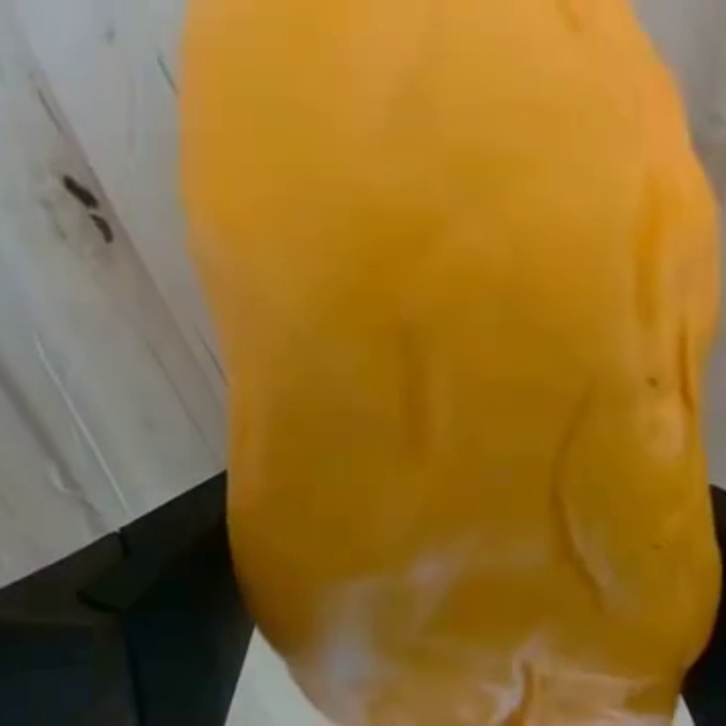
Q1. Robot, how far up or down in your own frame do you need to shift to line up with the elongated orange fruit at (444, 343)?
A) up: 3.6 cm B) down: 3.6 cm
A1. A)

Q2. My fingers vs the elongated orange fruit at (444, 343): how far apart, left to right?
A2. Left: 0.5 cm

